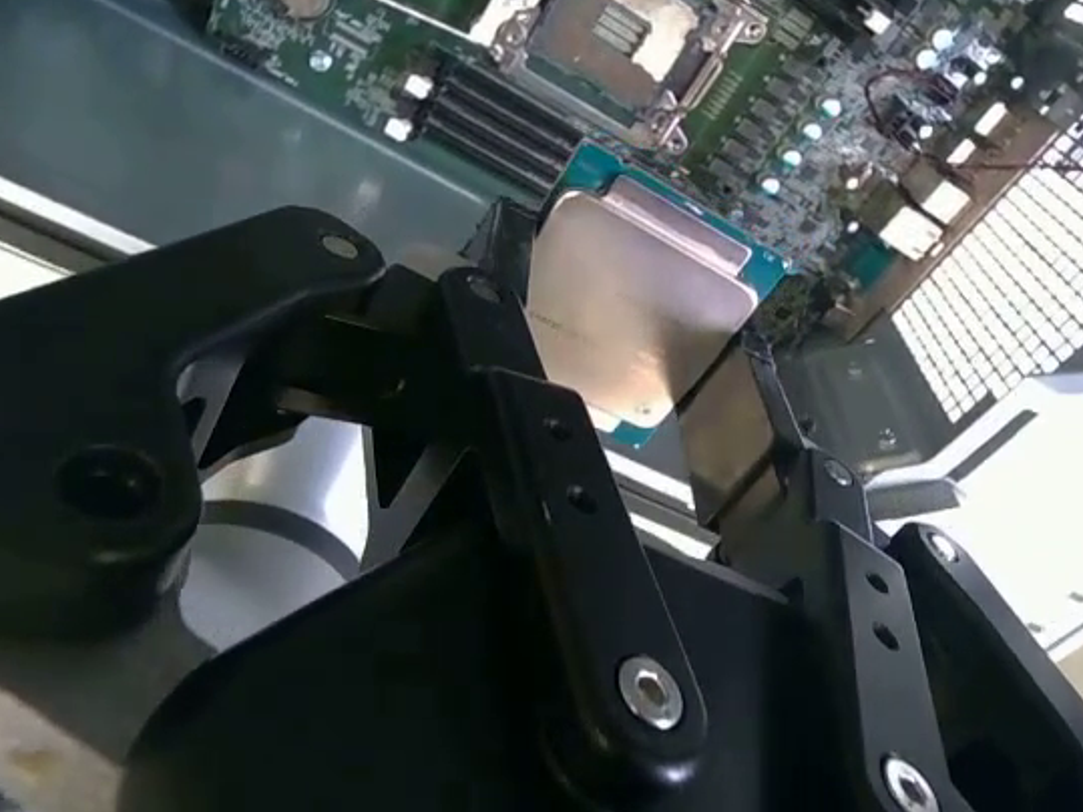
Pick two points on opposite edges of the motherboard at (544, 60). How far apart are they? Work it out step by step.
Physical size ≈ 31.9 cm
Edge pixels: (242, 60), (1011, 60)
Apparent size = 1011 − 242 = 769 px
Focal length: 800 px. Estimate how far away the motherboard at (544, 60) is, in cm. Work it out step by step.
Distance from the camera = focal length × physical size ÷ apparent size = 800 × 31.9 ÷ 769 = 33.2 cm
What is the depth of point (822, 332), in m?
0.38
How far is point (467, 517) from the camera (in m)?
0.09
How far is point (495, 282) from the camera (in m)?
0.11
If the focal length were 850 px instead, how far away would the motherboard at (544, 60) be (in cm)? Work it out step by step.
Distance from the camera = focal length × physical size ÷ apparent size = 850 × 31.9 ÷ 769 = 35.3 cm
